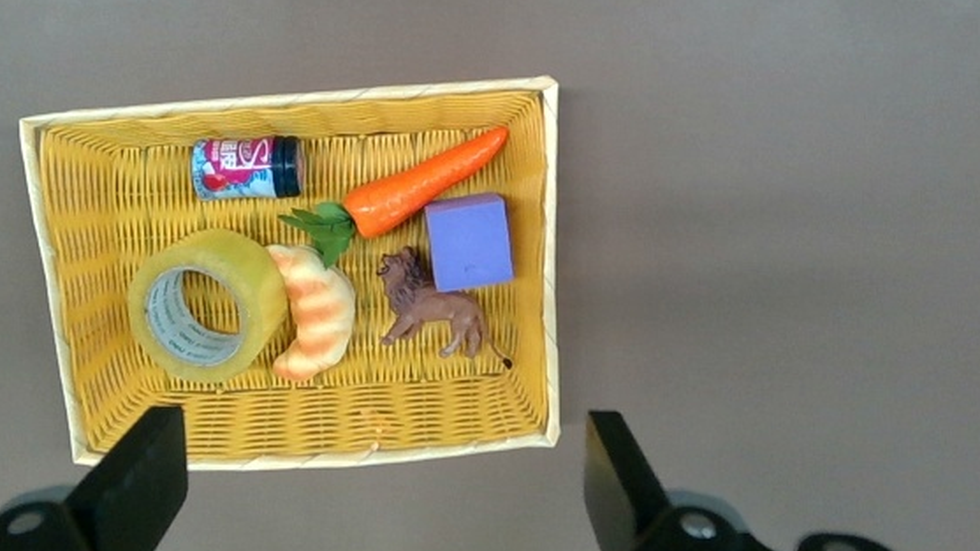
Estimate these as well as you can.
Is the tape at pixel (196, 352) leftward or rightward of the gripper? Looks like left.
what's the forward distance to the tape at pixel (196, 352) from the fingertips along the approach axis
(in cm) Estimated 36.0 cm.
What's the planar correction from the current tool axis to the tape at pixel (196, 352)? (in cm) Aligning the claw with the tape at pixel (196, 352) in gripper coordinates takes 17.5 cm to the left and 12.0 cm down.
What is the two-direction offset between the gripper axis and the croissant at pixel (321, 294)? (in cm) It's 7.8 cm to the left and 7.6 cm down.
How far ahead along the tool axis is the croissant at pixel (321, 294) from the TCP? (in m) Around 0.371 m to go.
